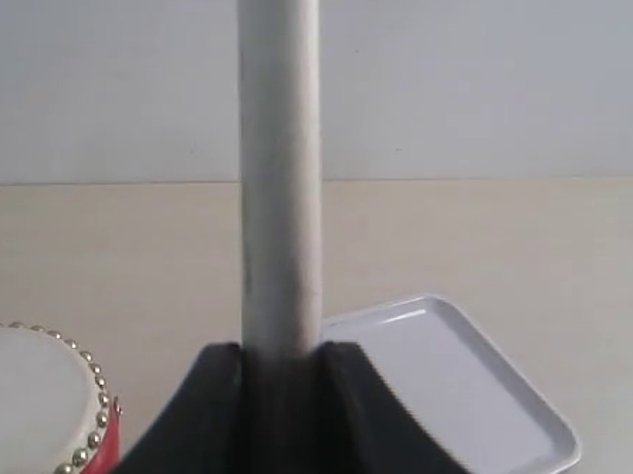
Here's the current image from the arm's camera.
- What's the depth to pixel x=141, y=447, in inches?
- 3.3 inches.
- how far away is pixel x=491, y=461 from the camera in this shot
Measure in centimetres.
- 55.0 centimetres.
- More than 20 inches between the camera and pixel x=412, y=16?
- Yes.
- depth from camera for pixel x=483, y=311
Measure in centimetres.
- 68.8 centimetres.
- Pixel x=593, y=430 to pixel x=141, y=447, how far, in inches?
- 23.2 inches.
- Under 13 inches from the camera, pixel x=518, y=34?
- No.
